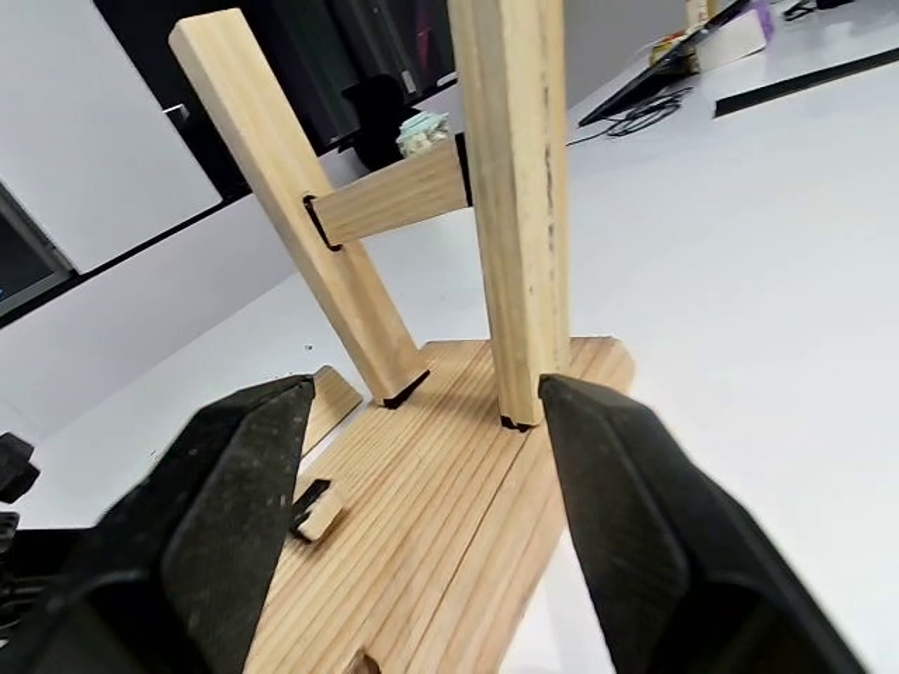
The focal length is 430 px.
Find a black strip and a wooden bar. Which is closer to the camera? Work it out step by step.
Black strip: at (778, 90), depth ≈ 46.3 cm
Wooden bar: at (507, 41), depth ≈ 11.4 cm
Compare the depths: 11.4 < 46.3
Closer to the camera: wooden bar
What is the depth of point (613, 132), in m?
0.67
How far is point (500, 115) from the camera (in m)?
0.12
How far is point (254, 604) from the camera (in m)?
0.07
